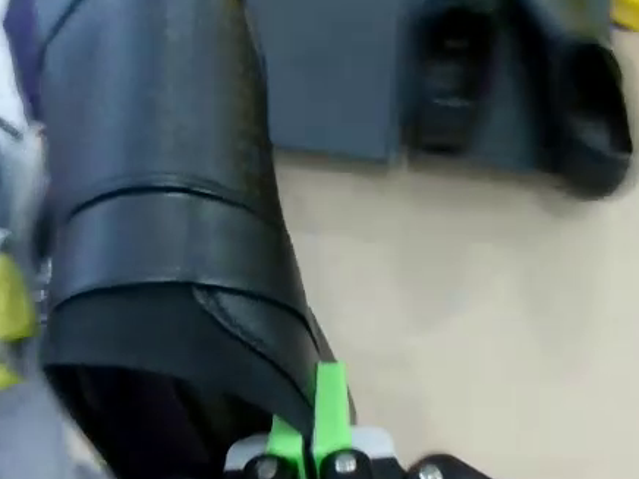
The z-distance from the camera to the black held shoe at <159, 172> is 13.3 centimetres.
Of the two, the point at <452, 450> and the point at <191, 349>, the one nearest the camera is the point at <191, 349>.
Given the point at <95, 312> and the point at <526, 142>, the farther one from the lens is the point at <526, 142>.
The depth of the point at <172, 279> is 12.1 centimetres.
